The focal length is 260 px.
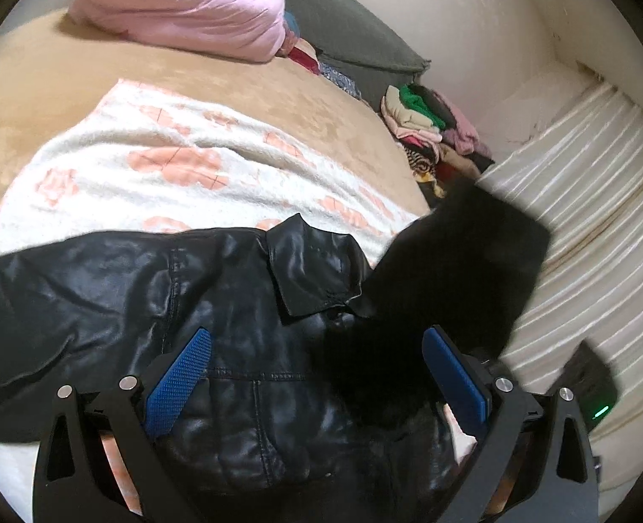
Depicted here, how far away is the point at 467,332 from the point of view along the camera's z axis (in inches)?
6.39

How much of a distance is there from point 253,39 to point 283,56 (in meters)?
0.526

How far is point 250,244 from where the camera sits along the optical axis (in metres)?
0.292

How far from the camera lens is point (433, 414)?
13.84 inches

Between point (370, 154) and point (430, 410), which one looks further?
point (370, 154)

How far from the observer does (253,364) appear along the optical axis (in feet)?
0.763

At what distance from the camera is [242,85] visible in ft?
1.861

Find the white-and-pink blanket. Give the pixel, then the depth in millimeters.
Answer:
(168, 166), 280 millimeters

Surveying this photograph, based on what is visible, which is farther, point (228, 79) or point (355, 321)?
point (228, 79)

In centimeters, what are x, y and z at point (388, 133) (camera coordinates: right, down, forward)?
(41.0, -77.6, 140.4)

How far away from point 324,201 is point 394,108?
4.814ft

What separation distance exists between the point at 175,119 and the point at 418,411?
59.9cm

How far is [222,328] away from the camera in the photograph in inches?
8.91

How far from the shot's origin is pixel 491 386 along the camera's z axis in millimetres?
64

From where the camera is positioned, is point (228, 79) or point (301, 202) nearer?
point (301, 202)

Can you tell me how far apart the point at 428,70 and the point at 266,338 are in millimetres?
2297

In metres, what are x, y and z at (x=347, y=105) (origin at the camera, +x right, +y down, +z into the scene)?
(0.141, -0.806, 1.174)

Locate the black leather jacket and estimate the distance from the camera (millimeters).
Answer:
(155, 310), 176 millimeters

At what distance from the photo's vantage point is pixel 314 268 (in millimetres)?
350
